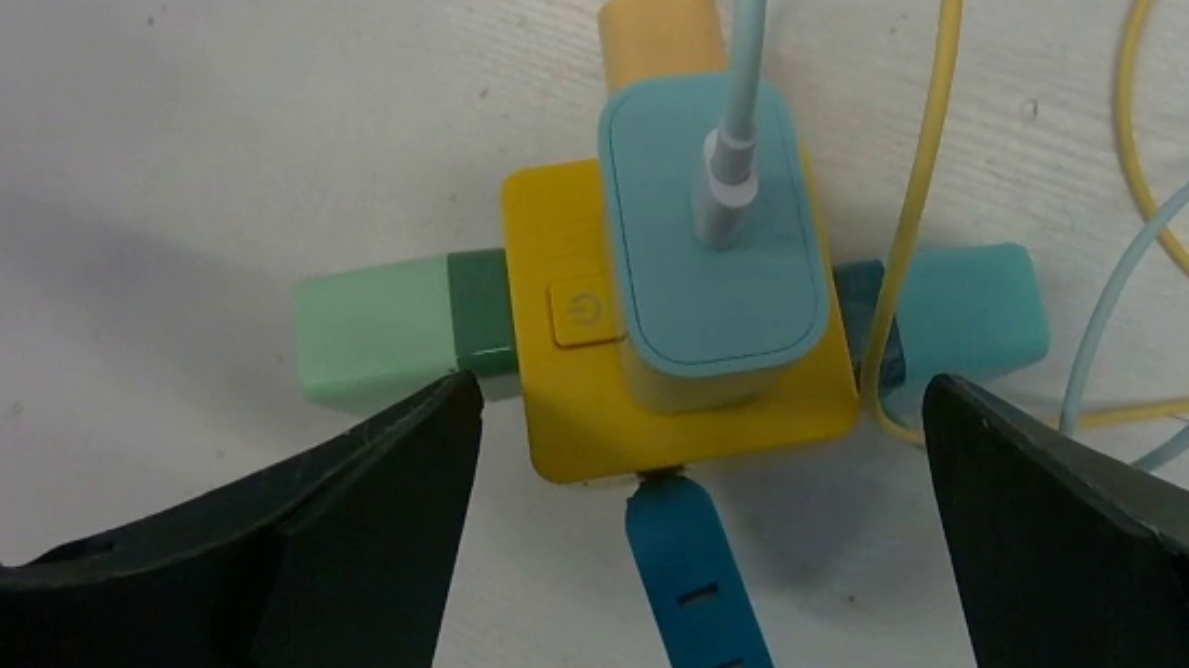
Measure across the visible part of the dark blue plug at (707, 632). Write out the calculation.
Actual size: about 1.6 cm
Endpoints: (665, 648), (755, 616)
Size in the image = sqrt((755 - 665)^2 + (648 - 616)^2) = 96 px
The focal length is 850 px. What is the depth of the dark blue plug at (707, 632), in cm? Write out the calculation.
Distance = focal length * actual size / size in the image = 850 * 1.6 / 96 = 14.2 cm
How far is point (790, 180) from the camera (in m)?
0.116
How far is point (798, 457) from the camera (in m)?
0.225
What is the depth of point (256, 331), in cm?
26.5
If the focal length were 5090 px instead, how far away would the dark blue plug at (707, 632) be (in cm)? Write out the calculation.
Distance = focal length * actual size / size in the image = 5090 * 1.6 / 96 = 84.8 cm
